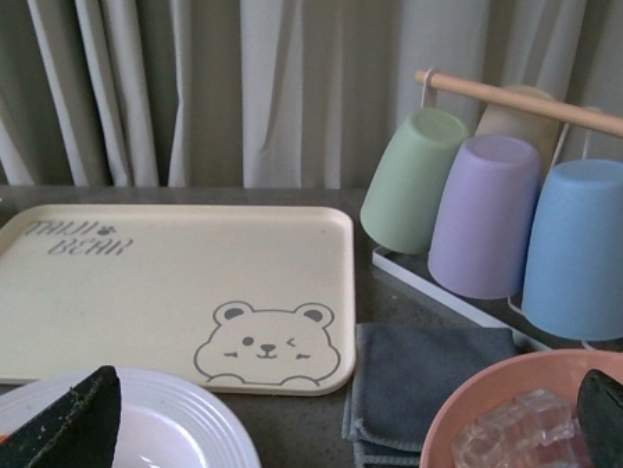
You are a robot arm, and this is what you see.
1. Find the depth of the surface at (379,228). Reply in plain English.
Its depth is about 47.3 cm.
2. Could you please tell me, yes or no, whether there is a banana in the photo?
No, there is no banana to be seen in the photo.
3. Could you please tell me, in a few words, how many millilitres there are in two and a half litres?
2,500 millilitres
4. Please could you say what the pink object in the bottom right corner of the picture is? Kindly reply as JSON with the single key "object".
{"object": "bowl"}
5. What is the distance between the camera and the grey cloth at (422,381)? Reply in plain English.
Depth: 39.1 cm.
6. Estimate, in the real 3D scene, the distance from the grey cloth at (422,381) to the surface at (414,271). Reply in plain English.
15.1 cm or so.
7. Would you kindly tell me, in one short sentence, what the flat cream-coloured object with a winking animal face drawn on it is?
It is a rectangular tray.
